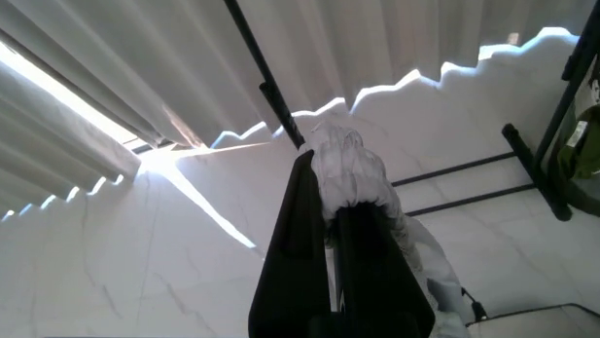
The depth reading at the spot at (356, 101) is 5 feet.
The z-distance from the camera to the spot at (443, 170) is 4 feet.
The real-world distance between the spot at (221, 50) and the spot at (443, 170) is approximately 3 feet.
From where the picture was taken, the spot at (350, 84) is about 5 feet away.
